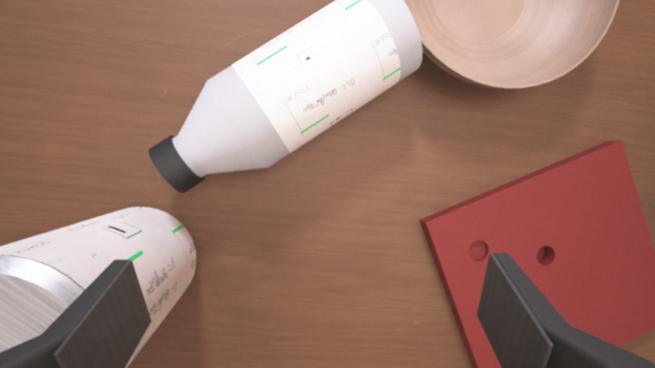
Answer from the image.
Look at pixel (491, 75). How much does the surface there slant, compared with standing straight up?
about 49 degrees
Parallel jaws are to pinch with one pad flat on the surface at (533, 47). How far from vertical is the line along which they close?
about 31 degrees
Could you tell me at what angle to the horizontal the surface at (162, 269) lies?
about 90 degrees
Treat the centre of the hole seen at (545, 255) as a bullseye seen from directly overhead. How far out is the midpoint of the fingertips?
about 7.0 inches
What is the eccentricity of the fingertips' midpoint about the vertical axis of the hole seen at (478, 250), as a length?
about 5.0 inches
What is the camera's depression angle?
about 82 degrees
